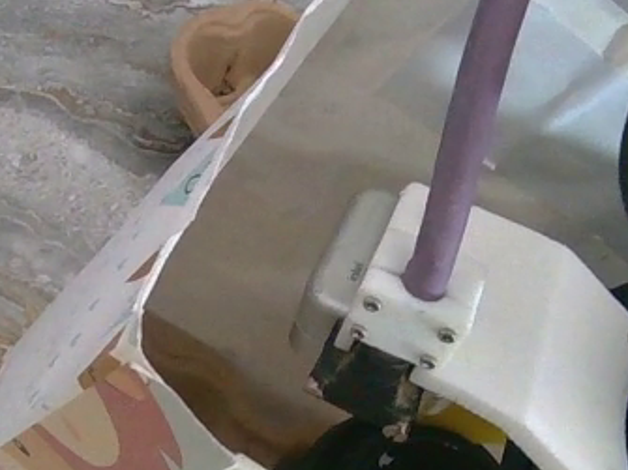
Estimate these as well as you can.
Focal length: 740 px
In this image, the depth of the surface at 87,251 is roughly 37 centimeters.
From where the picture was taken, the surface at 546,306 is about 17 centimeters away.
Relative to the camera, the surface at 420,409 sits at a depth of 16 centimeters.
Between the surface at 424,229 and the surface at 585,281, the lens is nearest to the surface at 424,229.
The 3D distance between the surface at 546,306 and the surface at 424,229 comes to 4 centimeters.
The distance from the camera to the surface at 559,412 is 15 centimeters.
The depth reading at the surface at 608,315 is 18 centimeters.
